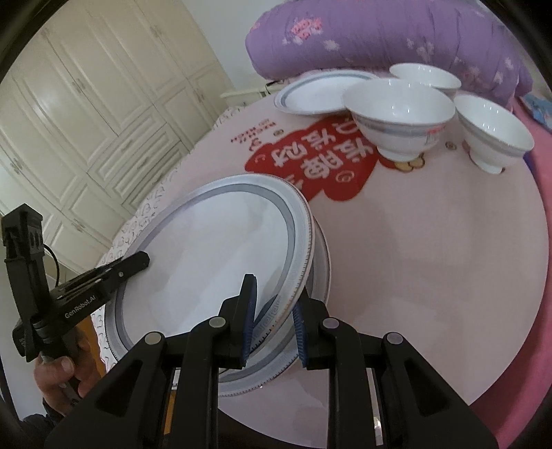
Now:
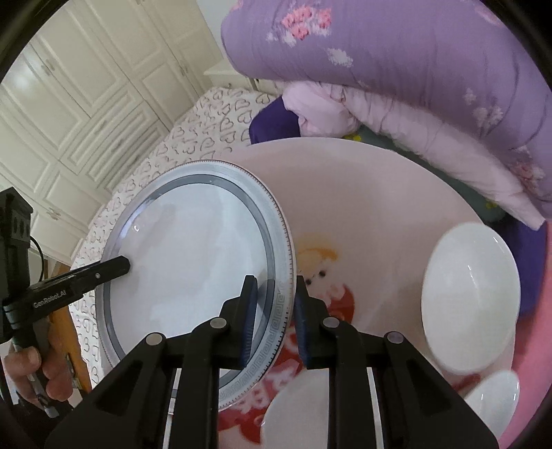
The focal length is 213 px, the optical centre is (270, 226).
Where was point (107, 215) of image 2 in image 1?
[136, 220]
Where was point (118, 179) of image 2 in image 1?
[144, 195]
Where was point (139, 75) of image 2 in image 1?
[161, 99]
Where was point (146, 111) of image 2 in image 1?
[169, 132]
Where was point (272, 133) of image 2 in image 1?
hidden
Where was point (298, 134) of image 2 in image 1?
hidden
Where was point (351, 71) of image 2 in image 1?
[339, 53]
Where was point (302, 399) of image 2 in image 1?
[360, 96]
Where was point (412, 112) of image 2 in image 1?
[386, 74]
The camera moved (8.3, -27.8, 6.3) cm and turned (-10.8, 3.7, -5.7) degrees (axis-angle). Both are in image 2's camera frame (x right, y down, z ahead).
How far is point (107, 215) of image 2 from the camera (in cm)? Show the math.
In image 1: (136, 220)
Lens distortion: too large to triangulate
Depth by eye ≈ 106.5 cm
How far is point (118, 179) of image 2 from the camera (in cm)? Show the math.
In image 1: (144, 195)
Lens distortion: too large to triangulate
Depth by eye ≈ 134.5 cm
